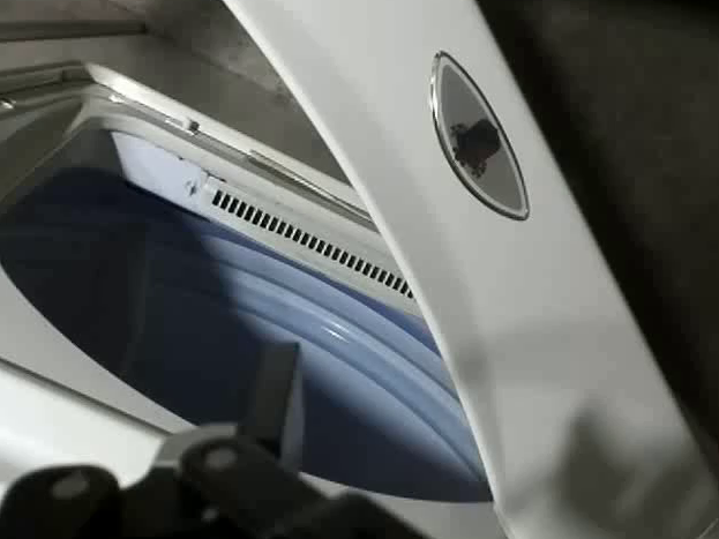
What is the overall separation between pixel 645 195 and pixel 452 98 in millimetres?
958

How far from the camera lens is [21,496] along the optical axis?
10.6 cm

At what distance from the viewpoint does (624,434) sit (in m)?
0.473

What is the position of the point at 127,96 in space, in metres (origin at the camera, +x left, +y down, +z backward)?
(0.228, -0.171, -0.839)

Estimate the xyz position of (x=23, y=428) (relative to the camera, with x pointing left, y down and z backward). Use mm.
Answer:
(177, 84, -449)

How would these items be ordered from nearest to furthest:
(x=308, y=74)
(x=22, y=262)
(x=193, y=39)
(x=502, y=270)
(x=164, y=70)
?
(x=308, y=74) < (x=502, y=270) < (x=22, y=262) < (x=164, y=70) < (x=193, y=39)

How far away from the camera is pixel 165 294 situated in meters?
1.012

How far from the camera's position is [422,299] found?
41.2cm

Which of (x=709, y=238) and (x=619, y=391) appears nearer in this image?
(x=619, y=391)

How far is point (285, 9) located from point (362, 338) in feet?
1.961

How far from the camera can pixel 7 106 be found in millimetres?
647

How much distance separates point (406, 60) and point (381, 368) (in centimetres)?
58.5

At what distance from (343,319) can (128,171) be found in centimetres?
27.7

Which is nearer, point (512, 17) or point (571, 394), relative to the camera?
point (571, 394)

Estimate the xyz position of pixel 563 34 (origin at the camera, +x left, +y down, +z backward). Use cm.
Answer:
(-29.8, -34.4, -123.2)

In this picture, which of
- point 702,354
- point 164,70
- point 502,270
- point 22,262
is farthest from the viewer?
point 702,354

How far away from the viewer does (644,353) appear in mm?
476

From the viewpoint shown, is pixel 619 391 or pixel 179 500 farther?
pixel 619 391

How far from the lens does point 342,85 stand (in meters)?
0.389

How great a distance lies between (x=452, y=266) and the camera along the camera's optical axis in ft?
1.374

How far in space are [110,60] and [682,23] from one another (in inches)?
31.53

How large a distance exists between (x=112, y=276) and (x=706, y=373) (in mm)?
946

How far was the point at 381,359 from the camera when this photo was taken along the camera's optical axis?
0.942 m
